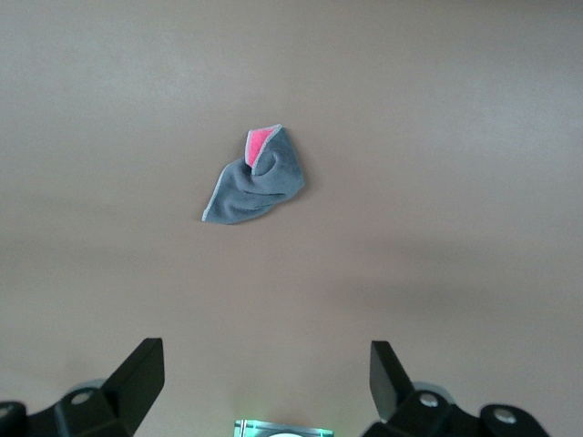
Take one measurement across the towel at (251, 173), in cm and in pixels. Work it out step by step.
Physical span ≈ 14.5 cm
Edges: (214, 189), (296, 155)
Apparent span = sqrt((296 - 214)^2 + (189 - 155)^2) = 89 px
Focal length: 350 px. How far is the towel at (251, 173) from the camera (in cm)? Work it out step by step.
Distance from the camera = focal length * physical span / apparent span = 350 * 14.5 / 89 = 57.0 cm
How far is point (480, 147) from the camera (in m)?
0.567
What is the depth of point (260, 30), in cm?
53.7
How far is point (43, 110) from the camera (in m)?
0.564
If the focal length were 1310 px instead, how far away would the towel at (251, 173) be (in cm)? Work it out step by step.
Distance from the camera = focal length * physical span / apparent span = 1310 * 14.5 / 89 = 213.4 cm
